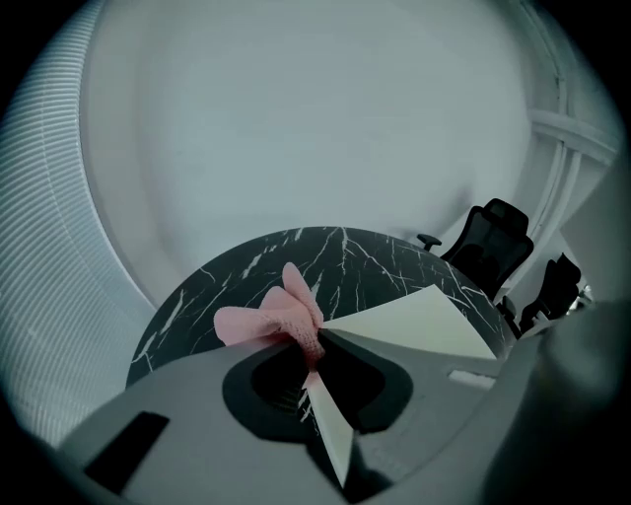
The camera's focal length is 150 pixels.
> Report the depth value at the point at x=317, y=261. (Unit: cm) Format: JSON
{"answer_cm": 33.8}
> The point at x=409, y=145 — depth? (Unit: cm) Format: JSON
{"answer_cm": 54.7}
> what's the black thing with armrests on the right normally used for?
Sitting on, e.g. at a desk
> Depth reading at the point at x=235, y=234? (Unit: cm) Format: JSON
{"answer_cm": 70.6}
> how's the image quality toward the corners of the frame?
Dark, with heavy fisheye vignetting
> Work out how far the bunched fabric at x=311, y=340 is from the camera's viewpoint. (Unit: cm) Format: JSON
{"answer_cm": 8.6}
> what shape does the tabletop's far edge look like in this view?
It looks like a rounded, curved arc.
